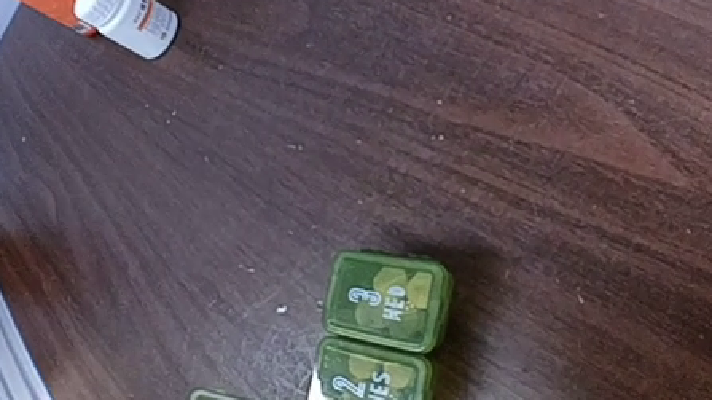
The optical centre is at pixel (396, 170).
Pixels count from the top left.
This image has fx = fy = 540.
Suppose the camera sits at the origin with axes x right, y down, z forward. Where, in centimeters, is the white bottle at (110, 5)?
(-15.7, -9.0, 26.0)

